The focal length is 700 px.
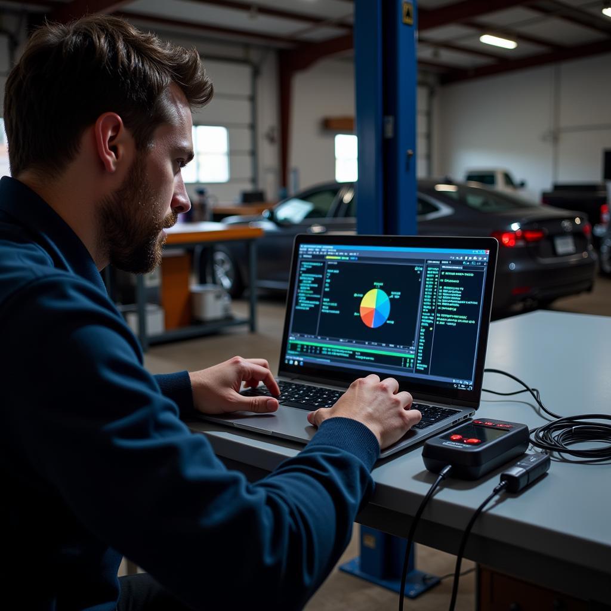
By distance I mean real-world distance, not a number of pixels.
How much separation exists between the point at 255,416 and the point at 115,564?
388 millimetres

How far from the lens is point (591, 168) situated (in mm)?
14258

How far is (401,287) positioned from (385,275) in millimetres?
46

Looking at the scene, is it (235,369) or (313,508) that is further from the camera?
(235,369)

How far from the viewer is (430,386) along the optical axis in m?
1.27

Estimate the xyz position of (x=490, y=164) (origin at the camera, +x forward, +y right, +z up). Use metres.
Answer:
(16.05, 4.24, 3.23)

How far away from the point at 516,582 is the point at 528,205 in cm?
453

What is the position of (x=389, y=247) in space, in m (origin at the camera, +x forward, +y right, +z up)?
(1.36, 0.16, 0.11)

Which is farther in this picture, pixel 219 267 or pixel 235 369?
pixel 219 267

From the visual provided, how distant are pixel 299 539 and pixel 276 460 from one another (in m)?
0.33

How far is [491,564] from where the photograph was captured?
87cm

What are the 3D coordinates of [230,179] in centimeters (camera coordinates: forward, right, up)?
(1289, -139, 232)

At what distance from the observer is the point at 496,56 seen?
48.7ft

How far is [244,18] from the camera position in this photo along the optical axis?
1126cm

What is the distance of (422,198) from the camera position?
588cm

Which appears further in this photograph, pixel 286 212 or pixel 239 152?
pixel 239 152

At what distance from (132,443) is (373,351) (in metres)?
0.73

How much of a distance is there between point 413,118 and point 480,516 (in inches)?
70.4

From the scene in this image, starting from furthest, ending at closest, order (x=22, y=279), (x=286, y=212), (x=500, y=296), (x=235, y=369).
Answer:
(x=286, y=212) > (x=500, y=296) > (x=235, y=369) > (x=22, y=279)

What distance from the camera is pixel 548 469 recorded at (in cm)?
98

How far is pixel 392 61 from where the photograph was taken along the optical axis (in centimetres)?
231

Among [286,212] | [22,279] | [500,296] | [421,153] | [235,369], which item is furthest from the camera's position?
[421,153]

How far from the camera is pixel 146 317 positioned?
5.53 meters
